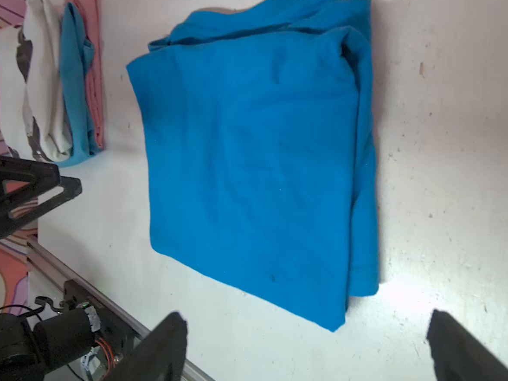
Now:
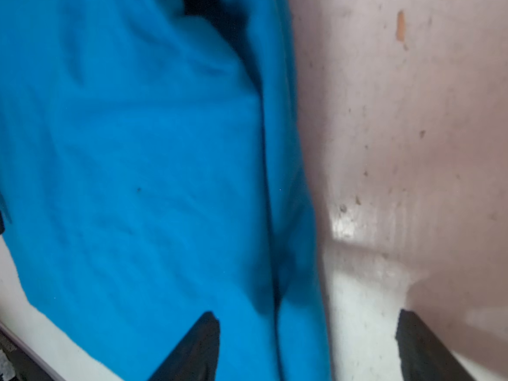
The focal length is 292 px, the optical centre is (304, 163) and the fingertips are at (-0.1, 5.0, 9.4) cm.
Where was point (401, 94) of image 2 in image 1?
[421, 96]
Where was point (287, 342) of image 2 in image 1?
[355, 228]
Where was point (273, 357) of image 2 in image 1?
[347, 237]
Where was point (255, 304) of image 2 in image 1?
[343, 199]
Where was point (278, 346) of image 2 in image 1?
[351, 230]
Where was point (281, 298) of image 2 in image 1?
[355, 199]
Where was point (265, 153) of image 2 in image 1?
[358, 118]
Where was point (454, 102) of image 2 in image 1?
[444, 100]
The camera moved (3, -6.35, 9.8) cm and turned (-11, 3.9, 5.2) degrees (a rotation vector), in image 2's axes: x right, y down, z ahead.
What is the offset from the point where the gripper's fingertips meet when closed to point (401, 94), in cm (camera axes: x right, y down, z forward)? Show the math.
Same point in image 1: (421, 96)
Lens distortion: small, but non-square pixels can throw off triangulation
Depth by eye ~ 8.3 cm
Right of the camera ~ 2.8 cm
Down from the camera ~ -1.8 cm
From the fingertips = (right, down, depth) - fingertips = (2.8, -1.8, 8.3) - (-0.1, 5.0, 9.4) = (2.9, -6.8, -1.1) cm
If I closed now, would that point be between the fingertips? no
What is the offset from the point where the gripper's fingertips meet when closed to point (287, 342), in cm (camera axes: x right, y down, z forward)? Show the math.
Same point in image 1: (355, 228)
Lens distortion: small
Corrected for the turn = (355, 228) rotated by (11, -3.9, -5.2) degrees = (337, 167)
Shift in y = 167 - 342 = -175 px
Pixels from centre = 167 - 163 = 4 px
Depth = (focal length * move down - pixels from centre * move ahead) / shift = (292 * (-6.35) - 4 * 9.8) / (-175) = (-1854.2 - 39.2) / (-175) = -1893.4 / (-175) = 10.8 cm
Right of the camera ~ -0.6 cm
Down from the camera ~ 6.2 cm
From the fingertips = (right, down, depth) - fingertips = (-0.6, 6.2, 10.8) - (-0.1, 5.0, 9.4) = (-0.5, 1.2, 1.4) cm
If I closed now, would that point be between the fingertips? maybe
